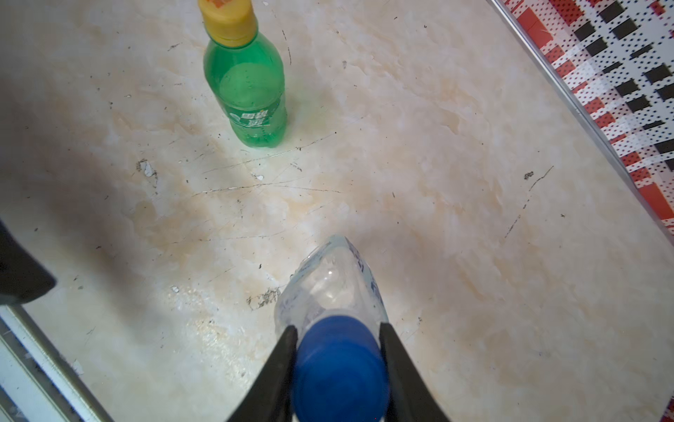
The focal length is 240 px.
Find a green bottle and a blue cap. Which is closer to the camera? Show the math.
Green bottle: pixel (242, 59), depth: about 16.5 cm
Blue cap: pixel (342, 347), depth: about 7.2 cm
Comparison: 7.2 < 16.5
Closer: blue cap
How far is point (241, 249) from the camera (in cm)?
27.0
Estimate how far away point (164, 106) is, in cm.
27.5
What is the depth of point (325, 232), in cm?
29.2
